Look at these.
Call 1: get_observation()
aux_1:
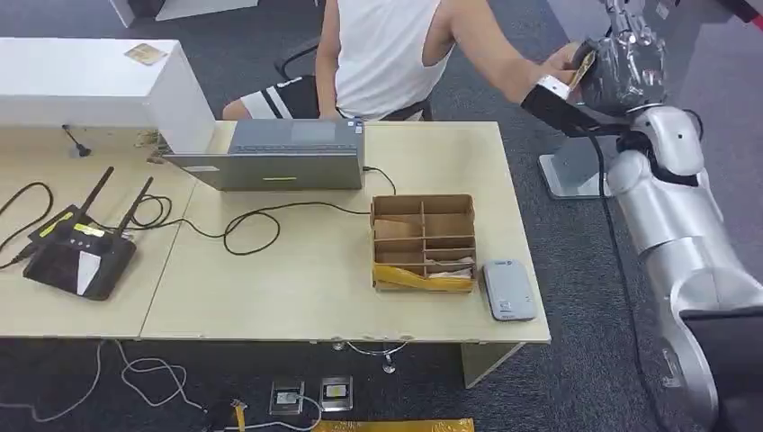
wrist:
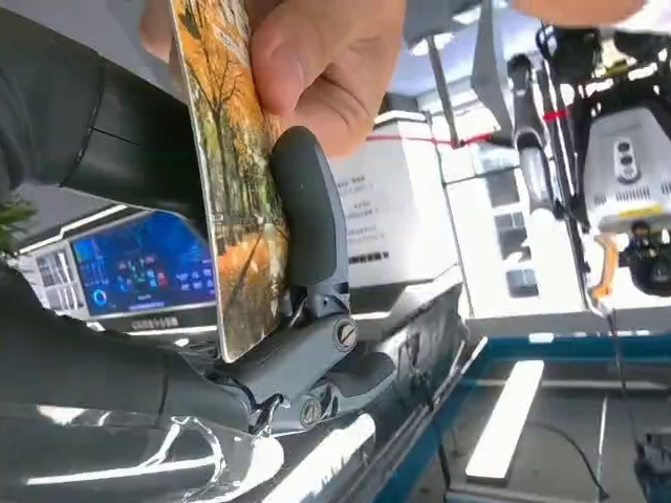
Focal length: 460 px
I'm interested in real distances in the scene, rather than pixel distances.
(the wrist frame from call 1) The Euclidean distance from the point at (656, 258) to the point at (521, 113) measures 2.2 feet.
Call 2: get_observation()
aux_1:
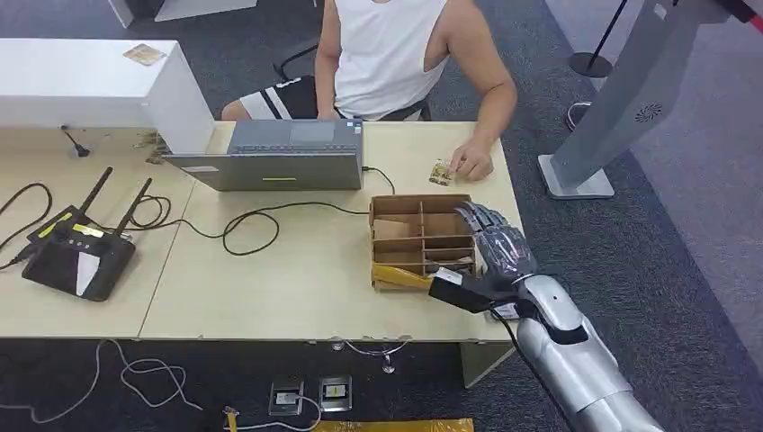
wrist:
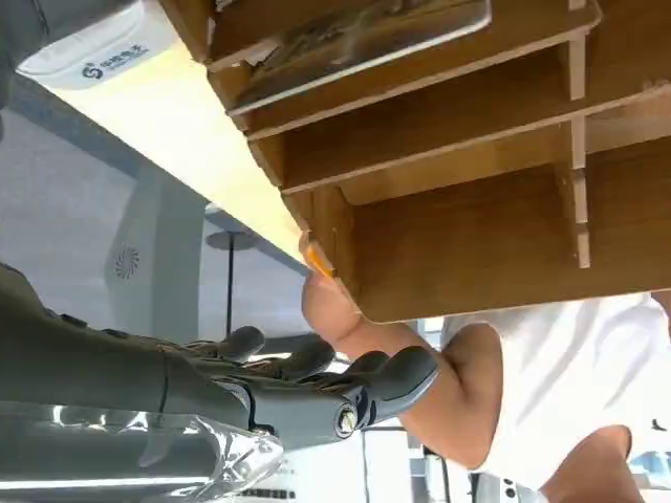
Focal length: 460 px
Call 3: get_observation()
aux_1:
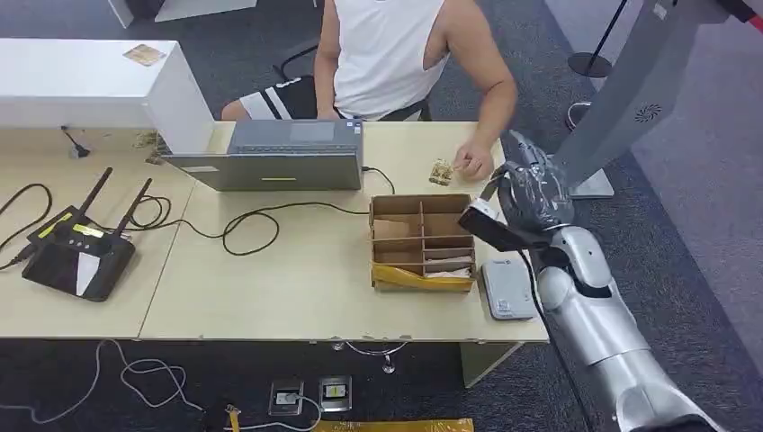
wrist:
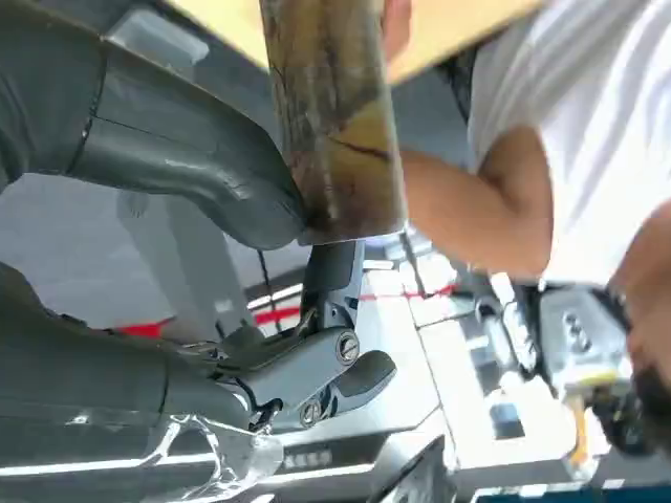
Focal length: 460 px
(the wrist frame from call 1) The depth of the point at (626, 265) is 5.5 feet.
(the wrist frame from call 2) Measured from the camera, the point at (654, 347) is 2.4 feet away.
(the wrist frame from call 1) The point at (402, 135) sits 17.6 feet from the camera.
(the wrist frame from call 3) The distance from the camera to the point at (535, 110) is 2.1 feet.
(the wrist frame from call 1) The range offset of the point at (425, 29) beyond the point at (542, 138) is 5.9 feet.
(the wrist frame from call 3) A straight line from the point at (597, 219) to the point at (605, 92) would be 0.5 feet long.
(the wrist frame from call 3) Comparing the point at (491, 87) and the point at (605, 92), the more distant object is the point at (491, 87).
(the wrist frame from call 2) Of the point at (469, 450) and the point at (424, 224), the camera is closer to the point at (424, 224).
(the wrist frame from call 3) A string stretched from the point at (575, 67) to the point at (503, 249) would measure 0.8 feet.
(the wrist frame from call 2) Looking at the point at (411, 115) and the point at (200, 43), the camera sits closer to the point at (200, 43).
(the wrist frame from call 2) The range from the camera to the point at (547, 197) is 0.7 feet.
